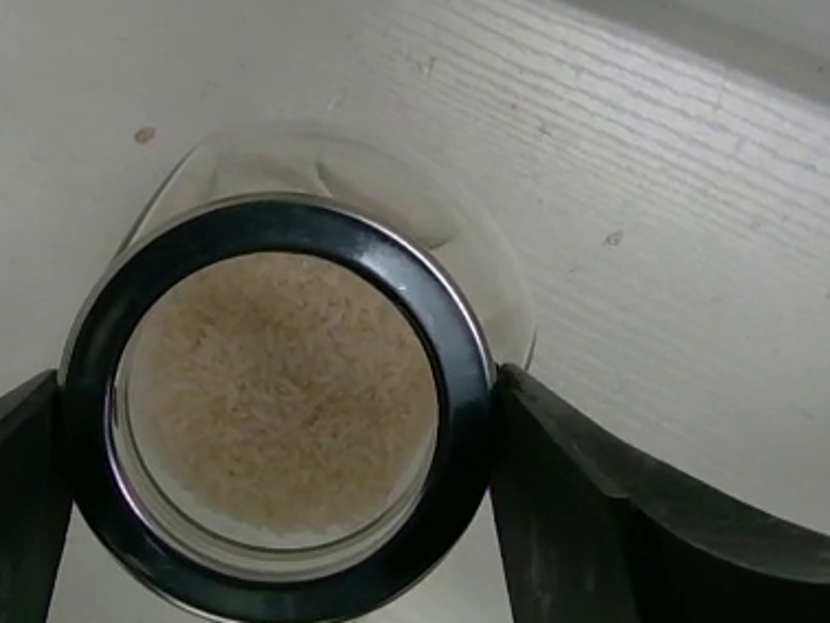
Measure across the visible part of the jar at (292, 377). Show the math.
Physical size ≈ 6.5 cm
Edges: (85, 308), (493, 444)
Apparent size = √((493 − 85)² + (444 − 308)²) = 430 px
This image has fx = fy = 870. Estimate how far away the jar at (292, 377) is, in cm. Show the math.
Distance = focal length × physical size ÷ apparent size = 870 × 6.5 ÷ 430 = 13.2 cm
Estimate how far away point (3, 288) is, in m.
0.24
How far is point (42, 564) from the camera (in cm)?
12.6
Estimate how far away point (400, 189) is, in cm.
22.9
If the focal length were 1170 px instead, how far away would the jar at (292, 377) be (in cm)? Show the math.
Distance = focal length × physical size ÷ apparent size = 1170 × 6.5 ÷ 430 = 17.7 cm
